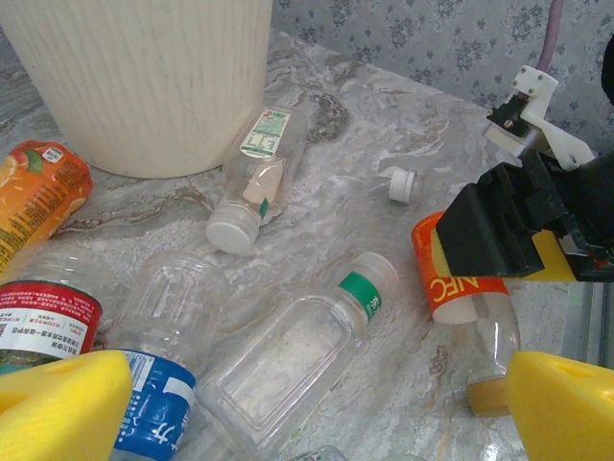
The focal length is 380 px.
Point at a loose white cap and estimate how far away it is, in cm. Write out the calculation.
Position in the image: (401, 183)
Opposite edges: (398, 201), (404, 169)
Size in pixels = sqrt((404 - 398)^2 + (201 - 169)^2) = 33 px
Actual size ≈ 3.1 cm
Distance = focal length * actual size / size in pixels = 380 * 3.1 / 33 = 35.7 cm
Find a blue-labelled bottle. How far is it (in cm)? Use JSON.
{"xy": [158, 394], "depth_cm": 19.6}
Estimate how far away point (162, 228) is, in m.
0.34
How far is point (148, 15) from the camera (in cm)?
25.8
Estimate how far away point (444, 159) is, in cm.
45.6
